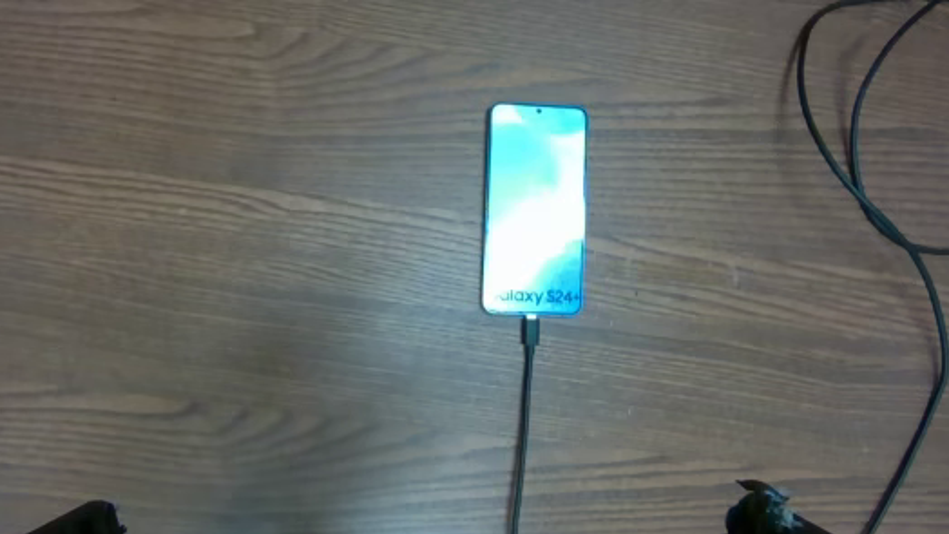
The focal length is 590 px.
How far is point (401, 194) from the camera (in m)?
0.44
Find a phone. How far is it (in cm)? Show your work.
Position in the image: (536, 133)
Opposite edges: (532, 313), (539, 105)
Apparent span = √((539 - 532)² + (313 - 105)²) = 208 px
Physical span ≈ 15.6 cm
Distance from the camera = focal length · physical span / apparent span = 590 · 15.6 / 208 = 44.2 cm
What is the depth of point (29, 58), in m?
0.42
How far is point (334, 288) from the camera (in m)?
0.44
